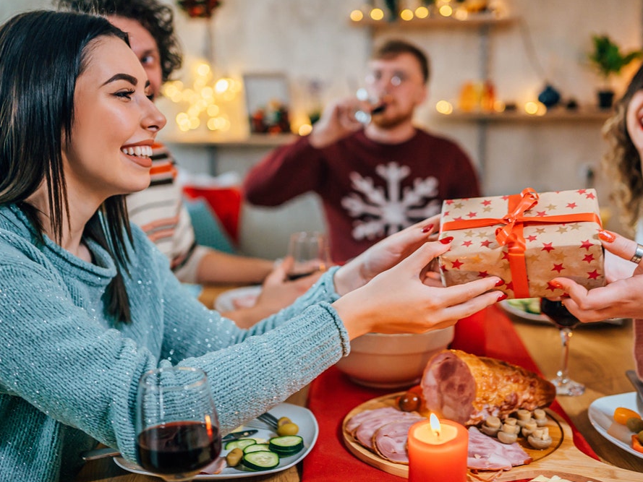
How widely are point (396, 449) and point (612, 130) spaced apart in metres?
1.47

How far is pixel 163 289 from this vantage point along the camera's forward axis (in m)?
1.43

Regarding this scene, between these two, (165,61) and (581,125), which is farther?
(581,125)

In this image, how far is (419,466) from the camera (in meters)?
0.86

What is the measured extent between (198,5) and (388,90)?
2.17 m

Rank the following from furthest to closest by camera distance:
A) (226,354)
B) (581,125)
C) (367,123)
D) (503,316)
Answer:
(581,125), (367,123), (503,316), (226,354)

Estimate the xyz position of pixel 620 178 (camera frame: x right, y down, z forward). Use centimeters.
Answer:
(100, -21, 209)

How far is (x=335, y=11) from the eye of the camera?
473 cm

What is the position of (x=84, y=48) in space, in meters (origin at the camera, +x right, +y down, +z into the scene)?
(-0.39, -0.32, 1.09)

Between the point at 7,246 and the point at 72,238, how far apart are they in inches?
8.6

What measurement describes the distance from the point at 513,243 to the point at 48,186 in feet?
2.49

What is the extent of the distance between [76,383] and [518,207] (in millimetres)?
710

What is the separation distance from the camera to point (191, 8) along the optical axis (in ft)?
15.4

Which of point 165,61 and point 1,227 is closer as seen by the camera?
point 1,227

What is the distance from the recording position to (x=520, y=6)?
453 cm

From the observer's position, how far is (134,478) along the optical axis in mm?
1042

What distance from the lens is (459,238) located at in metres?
1.02

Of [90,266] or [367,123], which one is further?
[367,123]

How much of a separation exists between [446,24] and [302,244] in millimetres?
3403

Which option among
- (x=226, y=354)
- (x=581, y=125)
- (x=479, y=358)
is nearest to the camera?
(x=226, y=354)

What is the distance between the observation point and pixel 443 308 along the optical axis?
1.04m

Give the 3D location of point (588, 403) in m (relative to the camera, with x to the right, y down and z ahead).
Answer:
(0.53, 0.33, 1.26)

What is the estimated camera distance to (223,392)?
97cm
